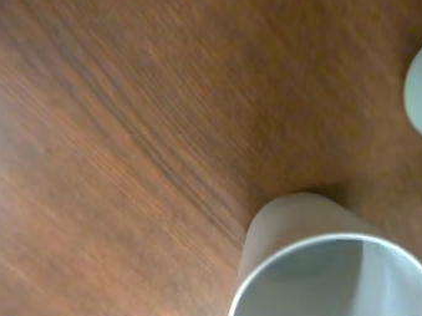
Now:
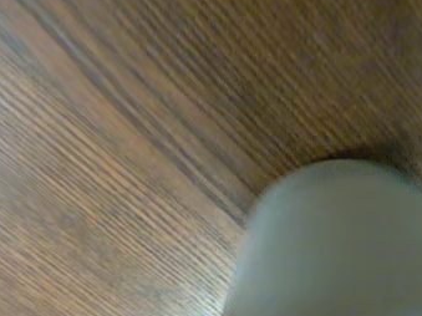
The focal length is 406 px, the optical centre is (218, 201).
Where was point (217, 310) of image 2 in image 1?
[213, 297]
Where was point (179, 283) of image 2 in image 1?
[190, 277]
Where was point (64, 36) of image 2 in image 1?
[131, 129]
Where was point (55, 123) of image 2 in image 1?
[121, 176]
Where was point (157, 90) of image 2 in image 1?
[182, 159]
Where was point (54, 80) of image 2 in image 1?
[123, 152]
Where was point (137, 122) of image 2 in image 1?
[169, 177]
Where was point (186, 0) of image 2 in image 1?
[200, 112]
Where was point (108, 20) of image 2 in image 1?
[157, 121]
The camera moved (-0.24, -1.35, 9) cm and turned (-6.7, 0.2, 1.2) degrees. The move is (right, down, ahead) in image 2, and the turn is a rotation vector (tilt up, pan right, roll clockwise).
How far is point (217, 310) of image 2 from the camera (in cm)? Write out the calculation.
Same point in image 1: (213, 297)
Lens distortion: small
Without the rotation = (213, 297) rotated by (6.7, -0.2, -1.2) degrees = (213, 248)
Shift in y = 248 − 310 = -62 px
Pixels from centre = 248 − 201 = 47 px
Depth = (focal length × move down − pixels from centre × move ahead) / shift = (406 × (-1.35) − 47 × 9) / (-62) = (-548.1 − 423) / (-62) = -971.1 / (-62) = 15.7 cm
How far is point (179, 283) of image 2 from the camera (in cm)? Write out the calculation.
Same point in image 1: (190, 277)
Lens distortion: small
Without the rotation = (190, 277) rotated by (6.7, -0.2, -1.2) degrees = (190, 229)
Shift in y = 229 − 283 = -54 px
Pixels from centre = 229 − 201 = 28 px
Depth = (focal length × move down − pixels from centre × move ahead) / shift = (406 × (-1.35) − 28 × 9) / (-54) = (-548.1 − 252) / (-54) = -800.1 / (-54) = 14.8 cm
